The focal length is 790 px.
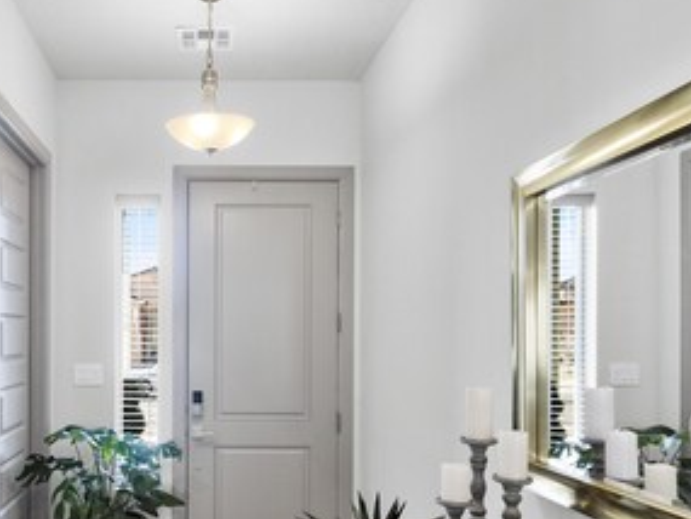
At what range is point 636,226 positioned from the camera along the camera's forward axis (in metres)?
1.73

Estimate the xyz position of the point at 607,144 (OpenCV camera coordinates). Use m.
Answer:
(0.53, -0.23, 1.82)

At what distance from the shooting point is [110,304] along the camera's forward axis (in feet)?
13.5

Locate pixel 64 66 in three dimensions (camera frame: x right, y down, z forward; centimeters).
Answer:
(-147, -101, 401)

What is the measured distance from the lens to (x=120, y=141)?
422 cm

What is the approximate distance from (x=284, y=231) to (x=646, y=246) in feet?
9.51

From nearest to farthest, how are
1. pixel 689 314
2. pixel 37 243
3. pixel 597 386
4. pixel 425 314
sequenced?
pixel 689 314 < pixel 597 386 < pixel 425 314 < pixel 37 243

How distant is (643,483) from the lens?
1634mm

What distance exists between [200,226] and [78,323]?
85cm

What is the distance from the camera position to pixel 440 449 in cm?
295

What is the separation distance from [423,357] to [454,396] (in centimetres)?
39

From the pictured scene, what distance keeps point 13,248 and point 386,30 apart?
2009 mm

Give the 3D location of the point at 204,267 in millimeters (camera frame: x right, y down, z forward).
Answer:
(-781, 48, 4297)

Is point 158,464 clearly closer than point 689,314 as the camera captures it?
No

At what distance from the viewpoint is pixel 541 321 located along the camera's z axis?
2143 millimetres

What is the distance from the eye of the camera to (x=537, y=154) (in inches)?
88.1

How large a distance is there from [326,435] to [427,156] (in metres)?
1.80

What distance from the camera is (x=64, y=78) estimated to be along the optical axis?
4198mm

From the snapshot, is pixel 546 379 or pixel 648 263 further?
pixel 546 379

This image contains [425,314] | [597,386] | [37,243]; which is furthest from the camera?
[37,243]

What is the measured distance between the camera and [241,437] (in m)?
4.28

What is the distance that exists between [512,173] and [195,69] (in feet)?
7.56

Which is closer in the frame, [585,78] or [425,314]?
[585,78]
